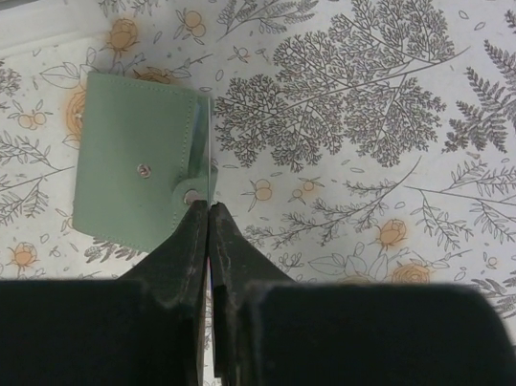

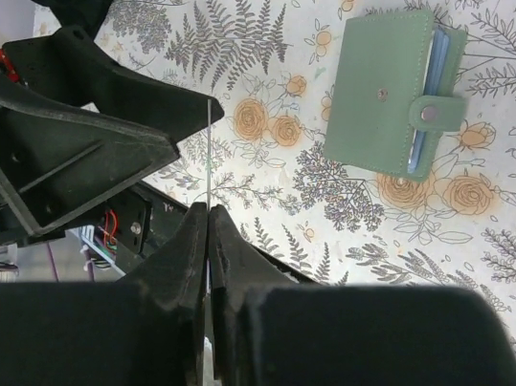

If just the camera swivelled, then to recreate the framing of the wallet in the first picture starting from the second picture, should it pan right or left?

right

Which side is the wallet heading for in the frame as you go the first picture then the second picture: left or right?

right

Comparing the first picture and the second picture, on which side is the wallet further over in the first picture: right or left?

left

